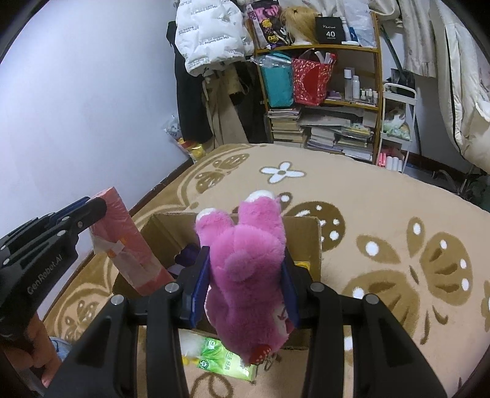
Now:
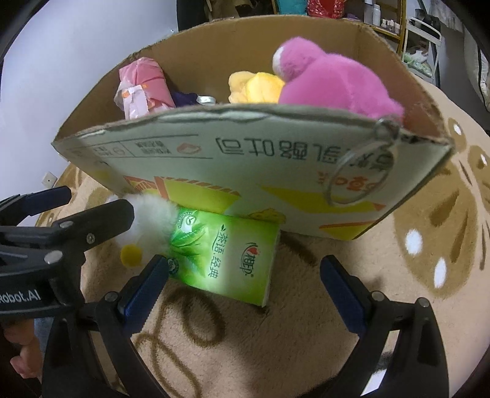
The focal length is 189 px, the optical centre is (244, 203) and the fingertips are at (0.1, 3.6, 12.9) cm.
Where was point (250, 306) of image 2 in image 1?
[246, 381]
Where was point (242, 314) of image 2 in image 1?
[242, 384]
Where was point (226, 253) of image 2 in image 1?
[233, 360]
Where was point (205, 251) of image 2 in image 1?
[222, 358]
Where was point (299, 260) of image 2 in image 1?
[271, 359]
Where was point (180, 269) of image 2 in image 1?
[209, 365]
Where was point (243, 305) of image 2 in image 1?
[242, 380]
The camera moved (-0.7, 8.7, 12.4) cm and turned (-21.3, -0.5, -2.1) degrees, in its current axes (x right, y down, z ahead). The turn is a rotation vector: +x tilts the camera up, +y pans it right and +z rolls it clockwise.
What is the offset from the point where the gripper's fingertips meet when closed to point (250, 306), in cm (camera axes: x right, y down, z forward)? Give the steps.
Same point in image 1: (246, 381)
Lens distortion: too large to triangulate
Estimated depth ≈ 12.2 cm
Right of the camera ≈ 0.4 cm
Down from the camera ≈ 7.4 cm
From the fingertips = (right, down, depth) - fingertips = (0.4, 7.4, 12.2) - (0.1, 3.6, 12.9) = (0.3, 3.8, -0.7) cm
Between the fingers? no
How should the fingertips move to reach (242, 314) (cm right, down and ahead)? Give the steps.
Same point in image 1: (242, 384)
Lens distortion: too large to triangulate
Estimated depth ≈ 12.0 cm
Right of the camera ≈ -0.2 cm
Down from the camera ≈ 8.1 cm
From the fingertips = (right, down, depth) - fingertips = (-0.2, 8.1, 12.0) - (0.1, 3.6, 12.9) = (-0.3, 4.5, -0.9) cm
Between the fingers? no
